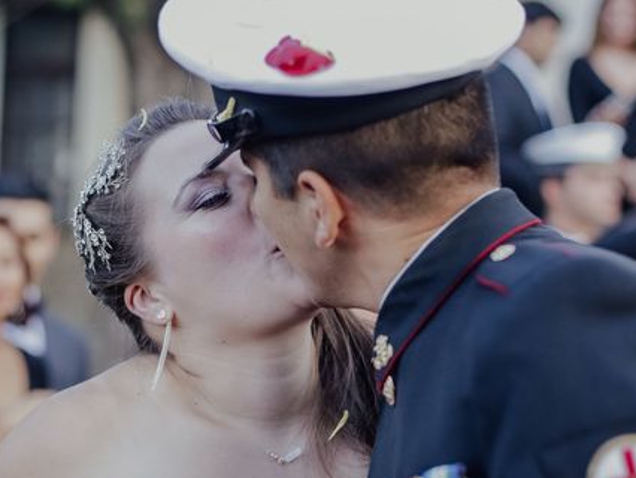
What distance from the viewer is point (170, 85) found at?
11.6m

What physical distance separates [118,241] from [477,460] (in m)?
1.29

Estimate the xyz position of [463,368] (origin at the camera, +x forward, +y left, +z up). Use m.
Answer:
(1.88, -0.19, -0.17)

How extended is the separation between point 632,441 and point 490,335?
0.78ft

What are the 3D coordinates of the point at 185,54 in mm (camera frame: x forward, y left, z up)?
(2212, 201, 280)

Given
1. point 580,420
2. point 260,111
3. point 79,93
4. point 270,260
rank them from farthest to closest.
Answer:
point 79,93
point 270,260
point 260,111
point 580,420

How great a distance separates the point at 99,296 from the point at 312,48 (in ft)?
3.97

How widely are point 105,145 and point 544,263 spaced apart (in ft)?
4.76

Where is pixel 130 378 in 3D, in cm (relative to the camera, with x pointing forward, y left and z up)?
(289, 37, -28)

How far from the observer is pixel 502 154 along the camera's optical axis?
6.43m

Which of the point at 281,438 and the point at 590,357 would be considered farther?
the point at 281,438

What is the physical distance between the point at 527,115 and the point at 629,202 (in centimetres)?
116

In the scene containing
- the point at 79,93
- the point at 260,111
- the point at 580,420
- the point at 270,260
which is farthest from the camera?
the point at 79,93

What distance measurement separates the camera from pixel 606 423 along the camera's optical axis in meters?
1.72

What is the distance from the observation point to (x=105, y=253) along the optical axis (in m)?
2.97

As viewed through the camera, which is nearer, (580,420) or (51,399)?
(580,420)

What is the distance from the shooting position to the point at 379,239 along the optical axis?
6.70 feet

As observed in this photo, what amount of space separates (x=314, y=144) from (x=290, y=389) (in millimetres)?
991

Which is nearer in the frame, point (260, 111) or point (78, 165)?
point (260, 111)

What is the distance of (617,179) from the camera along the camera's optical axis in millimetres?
6406

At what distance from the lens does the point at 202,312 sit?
2841 mm

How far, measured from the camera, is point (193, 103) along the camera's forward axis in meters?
3.11

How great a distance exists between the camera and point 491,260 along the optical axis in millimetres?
1980
